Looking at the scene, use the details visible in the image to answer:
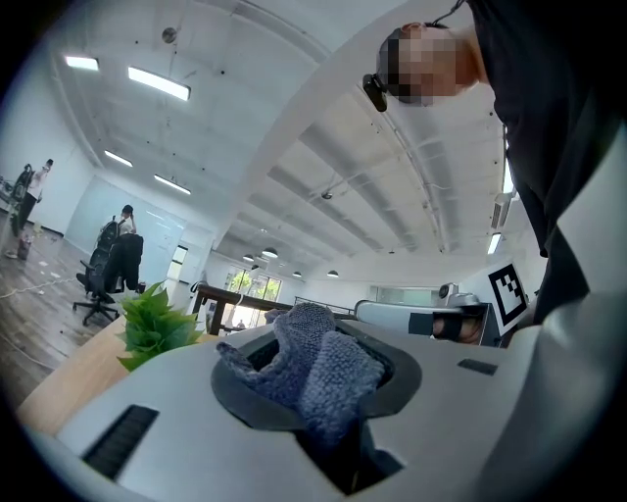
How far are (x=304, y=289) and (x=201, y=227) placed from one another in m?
5.070

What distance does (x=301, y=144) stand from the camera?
2449 millimetres

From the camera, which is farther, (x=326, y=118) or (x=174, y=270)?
(x=174, y=270)

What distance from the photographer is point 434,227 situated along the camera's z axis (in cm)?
332.0

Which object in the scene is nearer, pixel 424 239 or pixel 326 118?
pixel 326 118

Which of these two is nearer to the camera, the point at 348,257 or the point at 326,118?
the point at 326,118

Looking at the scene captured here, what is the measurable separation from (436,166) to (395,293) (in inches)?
211.91

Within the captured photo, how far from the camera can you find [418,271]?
190.44 inches

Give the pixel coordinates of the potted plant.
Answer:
(152,328)

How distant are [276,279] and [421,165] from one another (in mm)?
6425

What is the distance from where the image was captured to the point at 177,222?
3879mm

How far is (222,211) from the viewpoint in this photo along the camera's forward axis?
454.3cm

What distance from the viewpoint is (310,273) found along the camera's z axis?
7.325 meters

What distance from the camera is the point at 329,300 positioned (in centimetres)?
641.3

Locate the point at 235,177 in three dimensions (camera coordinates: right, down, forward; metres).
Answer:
(-2.162, -2.051, 3.641)

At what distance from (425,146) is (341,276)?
5644mm

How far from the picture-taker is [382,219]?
3.718 meters

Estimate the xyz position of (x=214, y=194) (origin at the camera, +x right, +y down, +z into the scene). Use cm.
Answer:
(-331.6, -189.6, 427.2)
